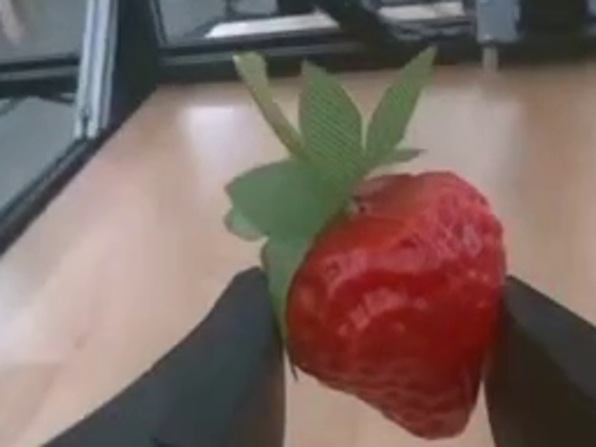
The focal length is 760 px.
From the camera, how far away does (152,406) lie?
68 mm

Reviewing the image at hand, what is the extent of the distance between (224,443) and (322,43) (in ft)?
2.106

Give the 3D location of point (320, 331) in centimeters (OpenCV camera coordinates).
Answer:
(0.3, 1.3, 9.0)

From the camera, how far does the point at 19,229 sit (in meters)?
0.501

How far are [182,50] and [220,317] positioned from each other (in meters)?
0.652

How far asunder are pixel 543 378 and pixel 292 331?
0.030 m

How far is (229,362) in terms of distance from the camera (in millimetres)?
78

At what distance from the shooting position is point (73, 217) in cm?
49.8

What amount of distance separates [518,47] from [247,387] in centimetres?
58.9

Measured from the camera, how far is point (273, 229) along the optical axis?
10.4 centimetres

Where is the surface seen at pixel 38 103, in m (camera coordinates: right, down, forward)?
(-0.250, -0.116, 0.728)

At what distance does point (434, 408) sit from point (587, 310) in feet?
0.885

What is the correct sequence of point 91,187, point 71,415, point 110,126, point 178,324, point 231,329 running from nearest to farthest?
point 231,329
point 71,415
point 178,324
point 91,187
point 110,126

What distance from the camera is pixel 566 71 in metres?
0.589

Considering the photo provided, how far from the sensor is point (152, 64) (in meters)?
0.693

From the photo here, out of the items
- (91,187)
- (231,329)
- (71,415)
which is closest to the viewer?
(231,329)

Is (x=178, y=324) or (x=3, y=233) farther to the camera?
(x=3, y=233)

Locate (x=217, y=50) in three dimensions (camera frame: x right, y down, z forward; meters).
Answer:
(-0.076, -0.164, 0.712)

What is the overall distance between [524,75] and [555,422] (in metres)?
0.554

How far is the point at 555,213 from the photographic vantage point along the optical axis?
41.3 cm

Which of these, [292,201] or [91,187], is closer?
[292,201]

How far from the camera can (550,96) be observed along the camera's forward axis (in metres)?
0.549
